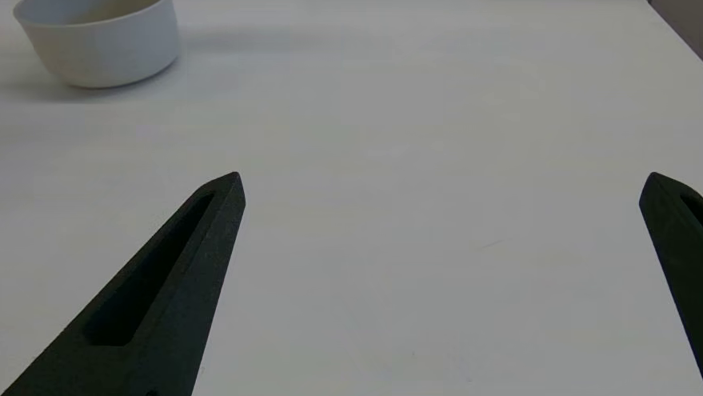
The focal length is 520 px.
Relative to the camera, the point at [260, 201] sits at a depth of 13.9 inches.
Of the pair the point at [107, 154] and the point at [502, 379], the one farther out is the point at [107, 154].
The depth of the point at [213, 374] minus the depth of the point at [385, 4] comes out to -12.1 inches.
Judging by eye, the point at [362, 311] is 11.1 inches from the camera.
